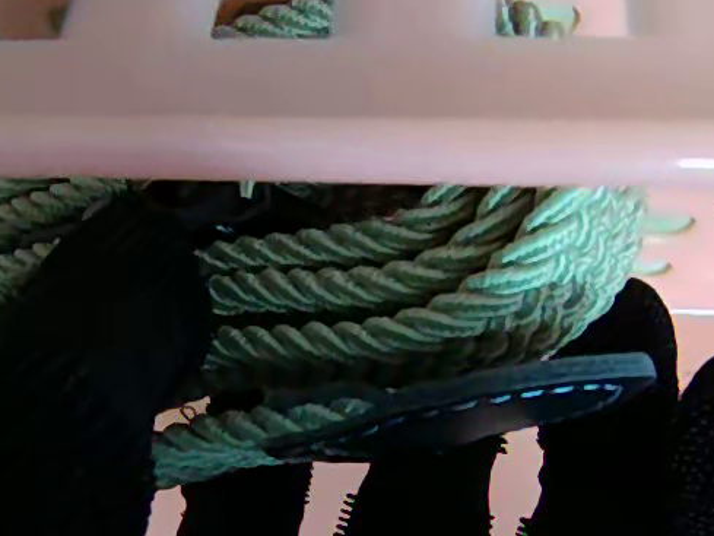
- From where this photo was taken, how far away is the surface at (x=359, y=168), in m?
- 0.068 meters
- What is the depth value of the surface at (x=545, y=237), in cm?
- 9.8 centimeters
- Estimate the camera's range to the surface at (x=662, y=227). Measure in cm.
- 15.9 centimeters
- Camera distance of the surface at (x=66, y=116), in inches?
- 2.7 inches
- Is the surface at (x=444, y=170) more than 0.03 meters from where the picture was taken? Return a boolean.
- true
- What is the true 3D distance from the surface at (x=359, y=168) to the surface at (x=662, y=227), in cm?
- 10.8 centimeters
